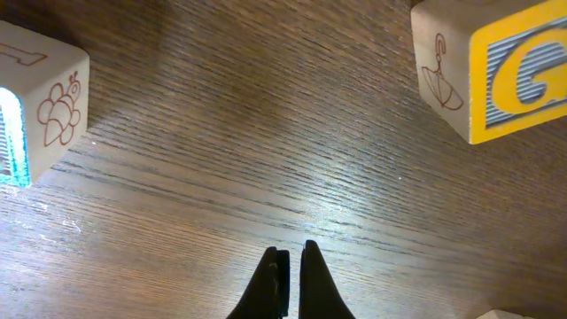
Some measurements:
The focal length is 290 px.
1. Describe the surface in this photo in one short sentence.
It is a brown wood-grain surface with light reflecting off it.
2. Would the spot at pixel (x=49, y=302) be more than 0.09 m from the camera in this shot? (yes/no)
Yes
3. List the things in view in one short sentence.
There are two toy blocks with printed faces, a pale object partly visible at the bottom right, and a black gripper at the bottom edge.
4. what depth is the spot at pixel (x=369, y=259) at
0.153 m
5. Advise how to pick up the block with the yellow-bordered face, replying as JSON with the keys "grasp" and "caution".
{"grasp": "close the fingers on two opposite flat sides", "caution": "move the camera to bring the whole block into view first, as it is cut off by the edge of the photo"}
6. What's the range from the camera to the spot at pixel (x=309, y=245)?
0.090 m
